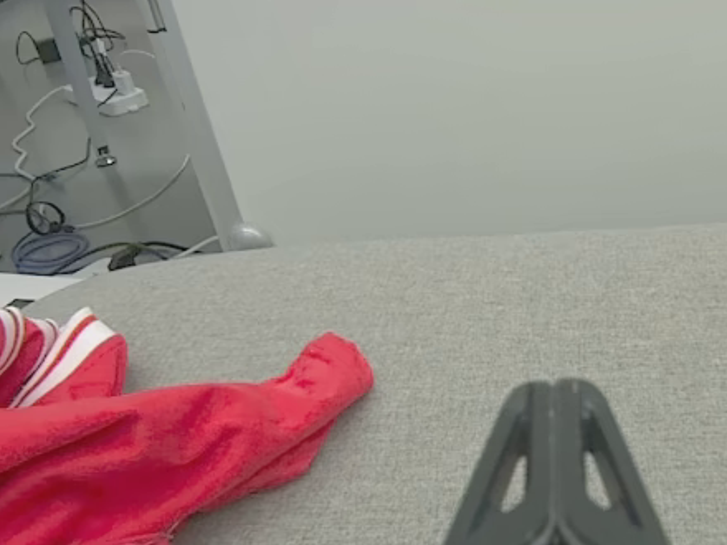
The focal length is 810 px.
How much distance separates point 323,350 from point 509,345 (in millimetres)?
82

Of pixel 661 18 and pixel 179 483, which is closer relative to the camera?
pixel 179 483

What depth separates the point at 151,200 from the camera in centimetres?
155.2

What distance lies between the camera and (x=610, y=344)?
1.124 feet

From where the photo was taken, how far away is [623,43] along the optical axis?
61.8cm

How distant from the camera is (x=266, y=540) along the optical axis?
0.959 feet

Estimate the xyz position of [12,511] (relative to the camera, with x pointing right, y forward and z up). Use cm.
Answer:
(-10.4, 25.7, -7.2)

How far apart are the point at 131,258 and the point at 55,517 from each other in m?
1.02

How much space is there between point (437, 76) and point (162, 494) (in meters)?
0.48

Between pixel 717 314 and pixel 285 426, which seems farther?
pixel 717 314

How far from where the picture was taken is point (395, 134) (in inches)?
27.92

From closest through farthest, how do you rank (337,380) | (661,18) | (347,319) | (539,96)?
(337,380) < (347,319) < (661,18) < (539,96)

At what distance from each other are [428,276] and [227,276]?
122mm

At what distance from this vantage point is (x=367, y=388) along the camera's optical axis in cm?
34.4

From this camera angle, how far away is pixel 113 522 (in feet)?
0.88

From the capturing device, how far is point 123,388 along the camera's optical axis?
1.314 ft

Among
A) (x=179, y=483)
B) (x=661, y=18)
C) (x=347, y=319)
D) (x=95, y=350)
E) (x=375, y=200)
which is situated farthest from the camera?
(x=375, y=200)

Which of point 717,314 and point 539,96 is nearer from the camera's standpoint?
point 717,314

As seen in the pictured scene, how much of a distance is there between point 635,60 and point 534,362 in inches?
14.76

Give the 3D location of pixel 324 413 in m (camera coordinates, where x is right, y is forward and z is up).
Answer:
(-0.014, 0.315, -0.054)

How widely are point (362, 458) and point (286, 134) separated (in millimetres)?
463

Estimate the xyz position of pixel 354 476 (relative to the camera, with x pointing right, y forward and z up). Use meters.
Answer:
(-0.003, 0.308, -0.078)

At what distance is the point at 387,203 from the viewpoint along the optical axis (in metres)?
0.75
